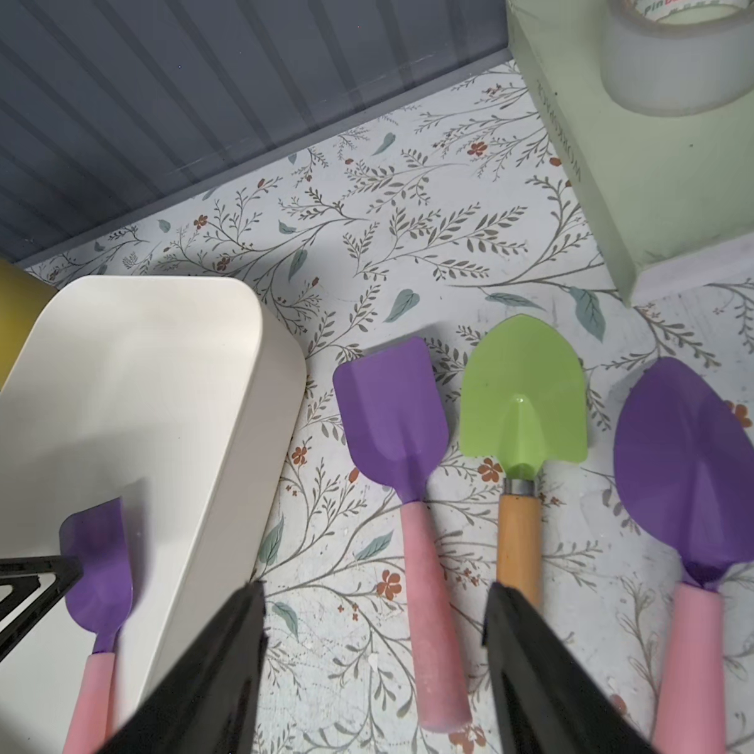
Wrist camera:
I want to add a text label beside the purple shovel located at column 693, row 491 on its side away from the gripper. Should it go to the left or right of the purple shovel?
(A) right
(B) left
Answer:
(A) right
Suppose the robot picks up the purple shovel, then the green trowel. Which way does its hand move between the picks, left or right?
(A) left
(B) right
Answer:
(A) left
